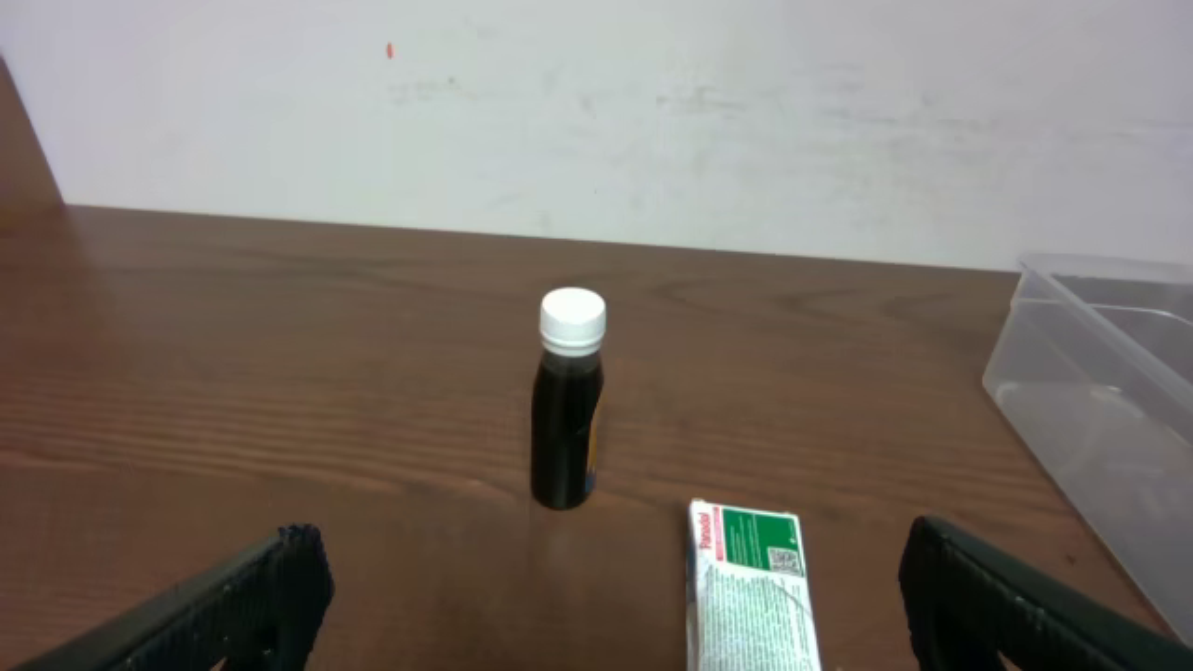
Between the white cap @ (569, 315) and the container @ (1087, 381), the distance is 300 mm.
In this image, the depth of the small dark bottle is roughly 280 mm.
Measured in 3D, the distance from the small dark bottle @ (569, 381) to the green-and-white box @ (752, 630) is 127 mm.
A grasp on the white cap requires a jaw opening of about 28 mm.
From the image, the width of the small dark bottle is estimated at 31 mm.
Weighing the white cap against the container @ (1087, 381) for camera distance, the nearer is the white cap.
